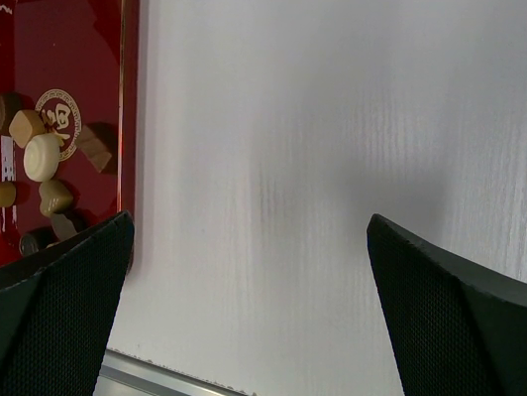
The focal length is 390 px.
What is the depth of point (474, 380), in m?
0.078
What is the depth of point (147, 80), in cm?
25.8
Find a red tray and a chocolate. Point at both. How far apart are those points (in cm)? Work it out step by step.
Red tray: pixel (52, 15), depth ~ 28.9 cm
Chocolate: pixel (4, 106), depth ~ 30.1 cm
Gap in the image plane ~ 8.0 cm
Depth gap = 30.1 - 28.9 = 1.2 cm
Total distance = sqrt(gap in the image plane**2 + depth gap**2) = sqrt(8.0**2 + 1.2**2) = 8.1 cm
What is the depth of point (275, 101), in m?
0.220
